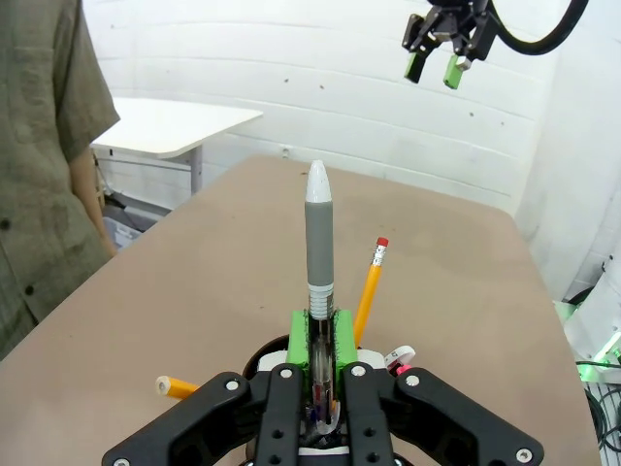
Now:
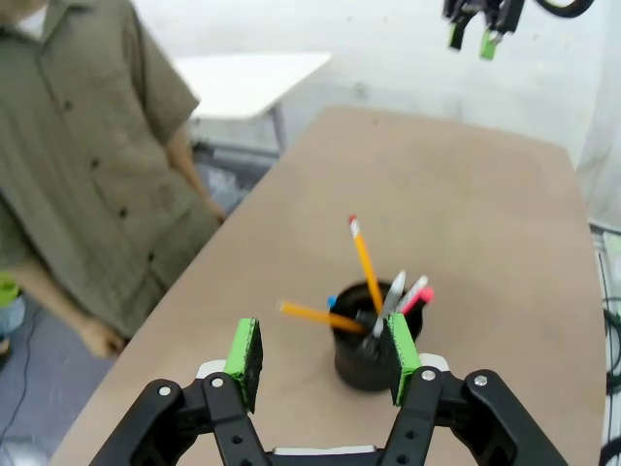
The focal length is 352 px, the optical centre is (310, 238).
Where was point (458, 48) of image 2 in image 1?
[415, 81]
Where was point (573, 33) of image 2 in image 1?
[510, 112]
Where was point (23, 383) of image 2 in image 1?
out of view
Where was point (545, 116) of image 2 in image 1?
[471, 196]
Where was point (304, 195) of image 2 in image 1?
[219, 237]
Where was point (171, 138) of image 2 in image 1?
[79, 155]
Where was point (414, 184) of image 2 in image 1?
[350, 237]
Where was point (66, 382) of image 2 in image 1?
out of view
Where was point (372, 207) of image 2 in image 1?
[300, 257]
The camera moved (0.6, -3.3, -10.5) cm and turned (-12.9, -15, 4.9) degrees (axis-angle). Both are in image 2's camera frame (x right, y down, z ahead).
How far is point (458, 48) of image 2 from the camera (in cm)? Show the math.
In image 1: (415, 81)
Lens distortion: too large to triangulate
Depth ≈ 42.5 cm
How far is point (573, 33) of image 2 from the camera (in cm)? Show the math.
In image 1: (510, 112)
Lens distortion: too large to triangulate
Depth ≈ 104.3 cm
